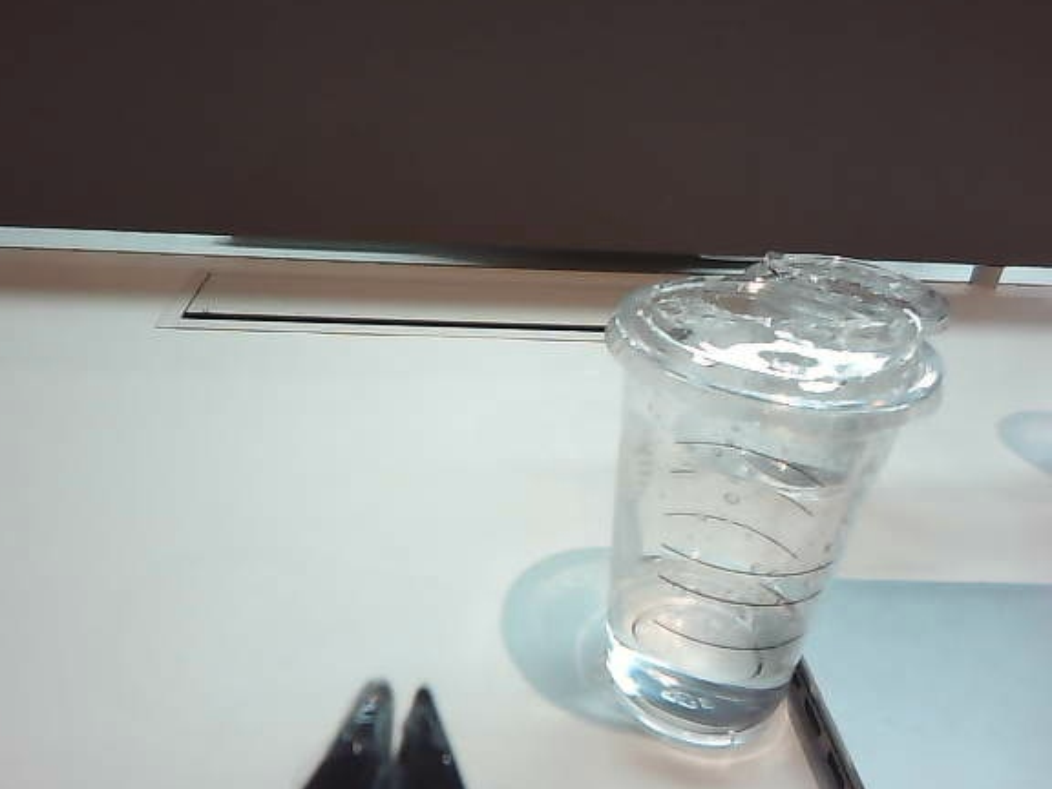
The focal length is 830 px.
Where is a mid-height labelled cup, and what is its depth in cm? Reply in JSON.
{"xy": [773, 386], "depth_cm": 22.4}
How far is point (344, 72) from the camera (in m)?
0.625
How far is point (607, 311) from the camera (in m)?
0.662
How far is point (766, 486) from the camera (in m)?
0.240
